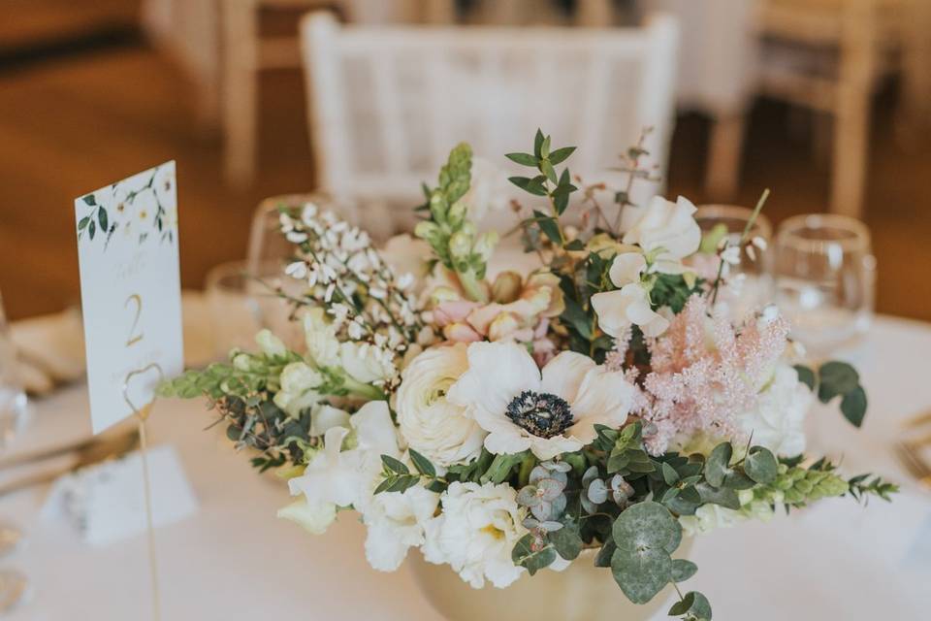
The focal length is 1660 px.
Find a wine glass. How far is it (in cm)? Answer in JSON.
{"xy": [824, 279], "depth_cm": 122.4}
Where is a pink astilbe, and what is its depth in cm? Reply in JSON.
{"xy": [707, 373], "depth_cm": 85.8}
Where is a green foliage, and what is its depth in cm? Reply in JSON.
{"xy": [457, 224], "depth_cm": 92.6}
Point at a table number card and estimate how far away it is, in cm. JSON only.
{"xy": [129, 291], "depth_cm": 92.4}
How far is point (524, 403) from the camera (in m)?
0.862
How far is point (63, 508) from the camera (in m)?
1.131
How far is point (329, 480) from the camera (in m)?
0.868
